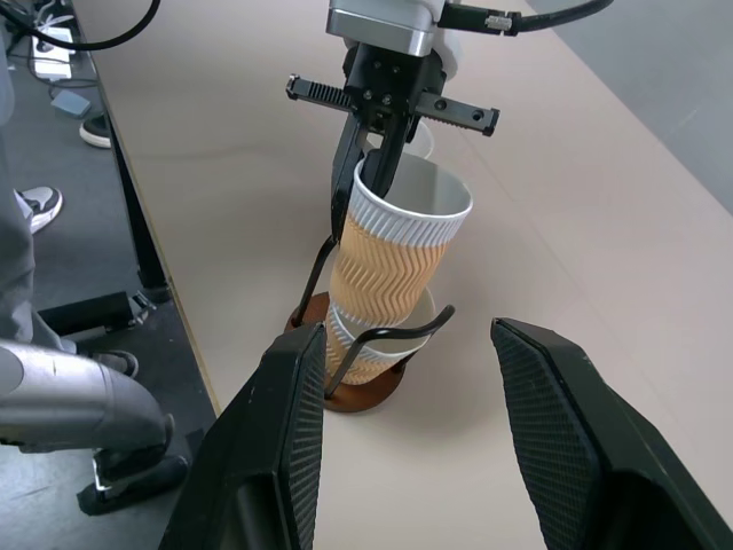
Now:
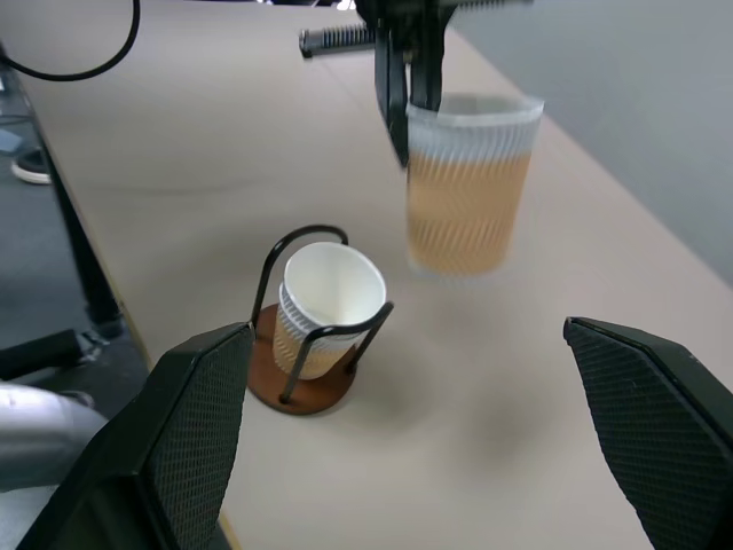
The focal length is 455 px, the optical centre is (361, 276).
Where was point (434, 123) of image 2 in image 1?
moved
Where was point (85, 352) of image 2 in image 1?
[135, 315]
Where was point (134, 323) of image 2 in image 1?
[179, 299]
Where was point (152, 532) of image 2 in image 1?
on the gripper
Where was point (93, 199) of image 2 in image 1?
[147, 170]
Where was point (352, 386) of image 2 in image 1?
[396, 389]
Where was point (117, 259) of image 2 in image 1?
[166, 234]
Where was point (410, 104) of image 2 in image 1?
moved
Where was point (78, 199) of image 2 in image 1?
[133, 169]
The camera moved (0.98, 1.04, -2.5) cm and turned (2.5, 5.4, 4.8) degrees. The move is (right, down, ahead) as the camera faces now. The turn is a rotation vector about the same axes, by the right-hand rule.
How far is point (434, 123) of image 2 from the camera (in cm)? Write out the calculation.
Match in image 1: it moved, so can't triangulate
Depth: about 21.3 cm
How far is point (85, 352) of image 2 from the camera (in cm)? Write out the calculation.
Match in image 1: (135, 315)
Lens distortion: small
Without the rotation = (135, 315) rotated by (-2.5, -5.4, -4.8) degrees = (83, 360)
Shift in y = 360 - 352 = 8 px, too small to triangulate
Depth: about 103.3 cm
